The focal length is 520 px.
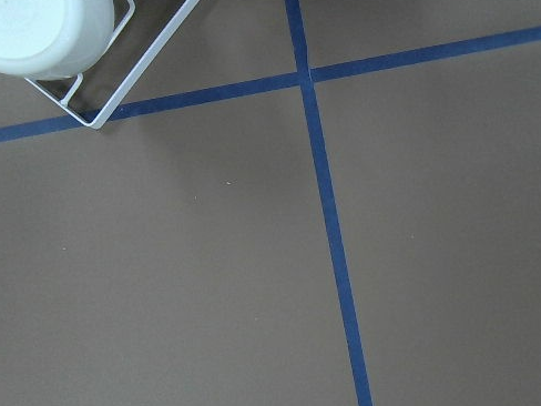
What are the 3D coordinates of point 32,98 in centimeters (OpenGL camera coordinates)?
(-16.8, 7.4, -37.6)

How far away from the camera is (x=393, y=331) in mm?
365

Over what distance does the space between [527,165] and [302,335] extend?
7.90 inches

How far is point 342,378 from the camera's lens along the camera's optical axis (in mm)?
367

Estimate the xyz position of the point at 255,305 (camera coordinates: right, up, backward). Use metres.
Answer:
(-0.011, -0.074, -0.370)

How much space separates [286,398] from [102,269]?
0.163 m

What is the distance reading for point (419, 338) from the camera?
365mm

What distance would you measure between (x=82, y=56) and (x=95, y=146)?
13.4cm

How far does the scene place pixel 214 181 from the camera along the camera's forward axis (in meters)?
0.371

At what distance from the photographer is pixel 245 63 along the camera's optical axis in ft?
1.209

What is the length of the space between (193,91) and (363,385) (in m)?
0.243

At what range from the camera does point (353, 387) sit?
1.204 feet

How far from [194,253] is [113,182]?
7.7cm

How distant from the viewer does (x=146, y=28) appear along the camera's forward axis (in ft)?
1.212

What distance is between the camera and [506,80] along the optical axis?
360mm

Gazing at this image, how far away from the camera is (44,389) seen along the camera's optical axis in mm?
378

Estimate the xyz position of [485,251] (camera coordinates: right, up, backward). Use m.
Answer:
(0.153, -0.034, -0.362)

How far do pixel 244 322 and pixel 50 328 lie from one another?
141 mm
